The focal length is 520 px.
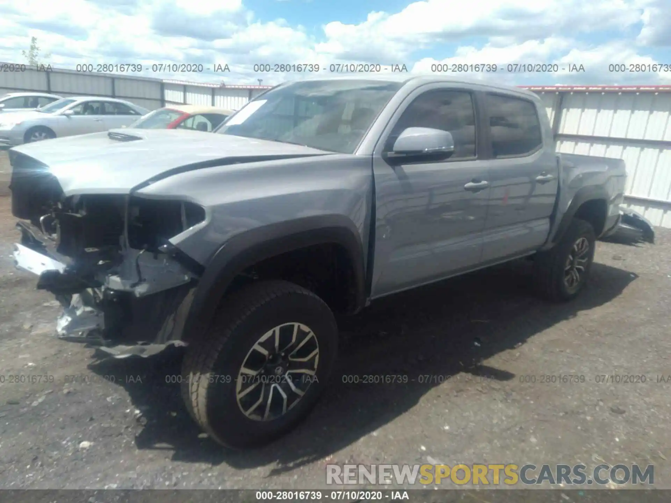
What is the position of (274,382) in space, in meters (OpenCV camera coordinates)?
(-0.32, 0.69, 2.75)

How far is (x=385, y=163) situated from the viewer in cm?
313

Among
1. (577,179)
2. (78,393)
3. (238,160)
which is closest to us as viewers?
(238,160)

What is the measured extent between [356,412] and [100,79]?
2394 cm

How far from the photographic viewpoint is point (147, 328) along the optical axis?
2.41 metres

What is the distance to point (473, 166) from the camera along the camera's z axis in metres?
3.71

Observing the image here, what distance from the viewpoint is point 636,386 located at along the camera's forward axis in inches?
149

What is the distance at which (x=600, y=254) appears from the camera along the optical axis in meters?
7.40

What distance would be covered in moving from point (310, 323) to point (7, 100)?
55.1 feet

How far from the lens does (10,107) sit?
1563 cm

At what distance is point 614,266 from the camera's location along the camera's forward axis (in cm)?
685

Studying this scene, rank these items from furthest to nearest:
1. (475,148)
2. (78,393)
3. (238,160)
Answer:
1. (475,148)
2. (78,393)
3. (238,160)

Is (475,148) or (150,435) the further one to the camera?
(475,148)

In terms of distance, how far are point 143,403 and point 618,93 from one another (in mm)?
9521

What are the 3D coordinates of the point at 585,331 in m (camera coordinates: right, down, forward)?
(2.23, 0.71, 4.67)

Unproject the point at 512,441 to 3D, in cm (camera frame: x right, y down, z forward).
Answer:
(102, 110, 303)

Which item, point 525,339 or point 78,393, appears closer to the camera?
point 78,393

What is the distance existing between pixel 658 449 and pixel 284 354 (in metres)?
2.27

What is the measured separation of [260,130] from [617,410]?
308 cm

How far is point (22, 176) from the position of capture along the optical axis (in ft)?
9.29

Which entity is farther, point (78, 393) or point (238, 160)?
point (78, 393)

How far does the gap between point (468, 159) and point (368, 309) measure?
1.69m

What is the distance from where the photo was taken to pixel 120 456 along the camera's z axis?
2.71 m
